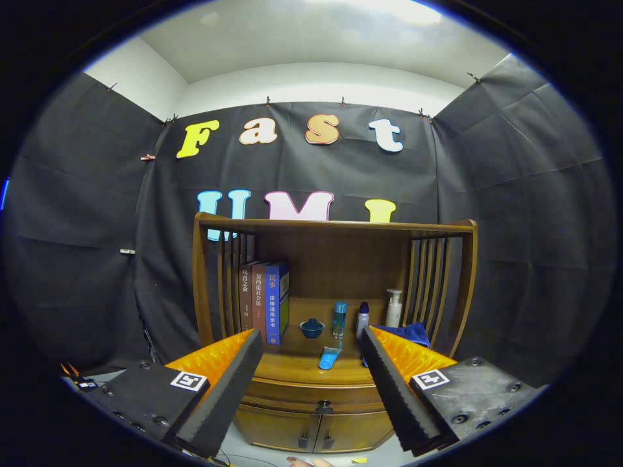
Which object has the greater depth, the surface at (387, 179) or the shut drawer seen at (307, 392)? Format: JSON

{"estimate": "surface at (387, 179)"}

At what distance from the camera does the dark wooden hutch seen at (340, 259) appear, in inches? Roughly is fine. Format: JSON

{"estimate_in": 28}

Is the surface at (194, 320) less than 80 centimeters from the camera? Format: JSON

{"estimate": false}

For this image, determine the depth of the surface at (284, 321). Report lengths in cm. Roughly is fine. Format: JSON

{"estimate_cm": 61}

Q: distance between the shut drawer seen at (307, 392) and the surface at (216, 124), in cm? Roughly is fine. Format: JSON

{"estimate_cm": 164}

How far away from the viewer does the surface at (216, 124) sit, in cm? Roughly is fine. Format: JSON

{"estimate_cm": 117}

